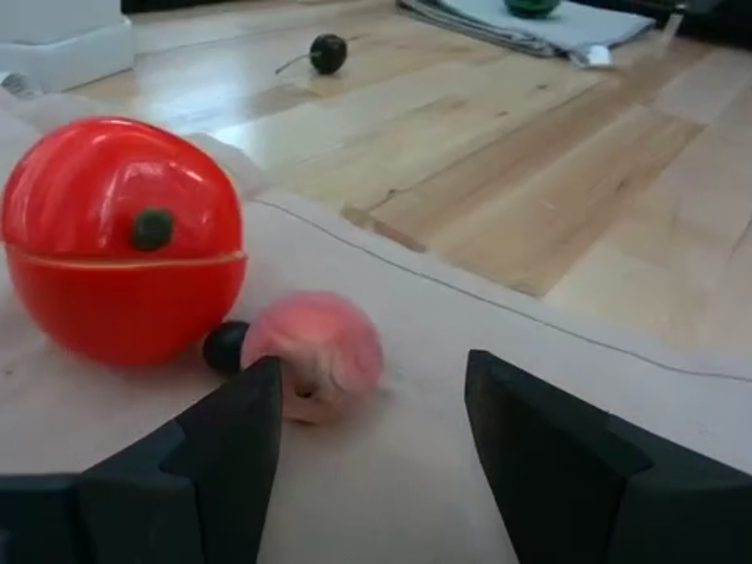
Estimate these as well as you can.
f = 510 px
Q1. Set the gripper width for the red tomato-like toy: how wide is it? A rough figure will do. Don't use digits.
A1. Fifty-six millimetres

